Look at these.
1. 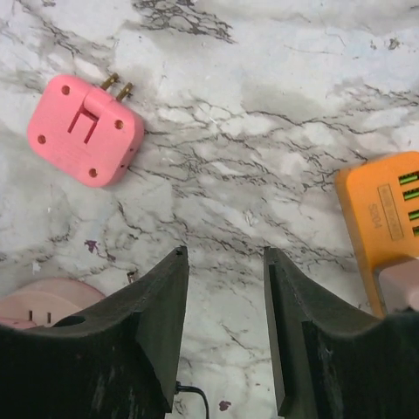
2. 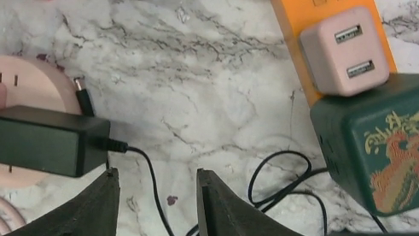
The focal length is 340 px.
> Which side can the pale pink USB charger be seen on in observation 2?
Right
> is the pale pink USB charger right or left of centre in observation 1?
Left
